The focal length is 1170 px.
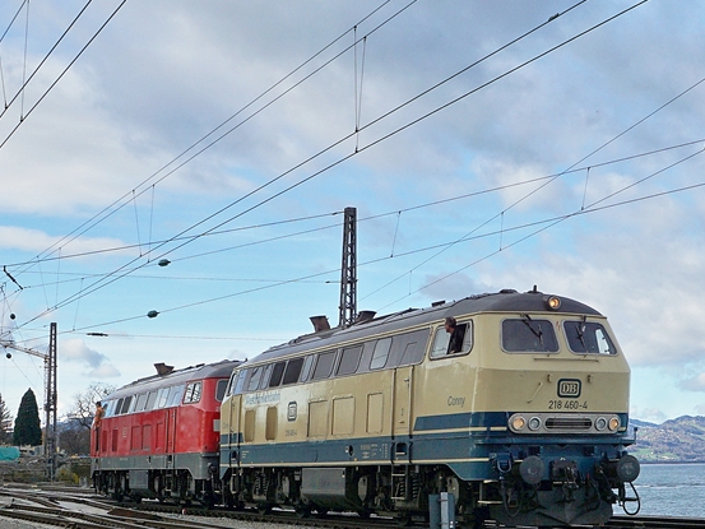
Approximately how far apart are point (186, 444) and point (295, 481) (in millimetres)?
7380

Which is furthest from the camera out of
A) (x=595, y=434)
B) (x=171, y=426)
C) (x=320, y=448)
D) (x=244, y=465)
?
(x=171, y=426)

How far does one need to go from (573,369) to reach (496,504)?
2560 mm

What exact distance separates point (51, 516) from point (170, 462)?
417cm

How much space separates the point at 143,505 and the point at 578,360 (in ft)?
70.6

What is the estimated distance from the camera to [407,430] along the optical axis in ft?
66.3

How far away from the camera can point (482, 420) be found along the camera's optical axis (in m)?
18.3

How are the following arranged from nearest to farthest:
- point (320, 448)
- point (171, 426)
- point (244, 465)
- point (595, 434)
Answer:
point (595, 434) → point (320, 448) → point (244, 465) → point (171, 426)

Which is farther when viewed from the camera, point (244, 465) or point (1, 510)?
point (1, 510)

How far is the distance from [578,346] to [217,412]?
1354 centimetres

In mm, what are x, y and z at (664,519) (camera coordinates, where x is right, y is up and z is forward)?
(6514, -5340, 23805)

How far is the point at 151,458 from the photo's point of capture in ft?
116

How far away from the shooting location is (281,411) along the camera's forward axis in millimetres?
25644

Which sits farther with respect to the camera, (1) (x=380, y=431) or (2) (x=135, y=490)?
(2) (x=135, y=490)

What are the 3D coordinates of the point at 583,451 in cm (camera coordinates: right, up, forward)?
(380, -310, 1895)

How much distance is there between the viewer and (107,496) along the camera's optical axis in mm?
42664

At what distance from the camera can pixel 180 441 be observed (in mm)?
32674

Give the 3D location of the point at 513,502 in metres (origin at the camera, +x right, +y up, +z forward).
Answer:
(2.60, -3.88, 18.75)

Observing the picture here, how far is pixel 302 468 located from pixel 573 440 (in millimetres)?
7382

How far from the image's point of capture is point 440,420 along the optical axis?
19207 mm

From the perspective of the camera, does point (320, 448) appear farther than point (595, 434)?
Yes

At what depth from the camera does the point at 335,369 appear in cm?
2330

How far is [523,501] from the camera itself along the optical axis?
62.6 feet
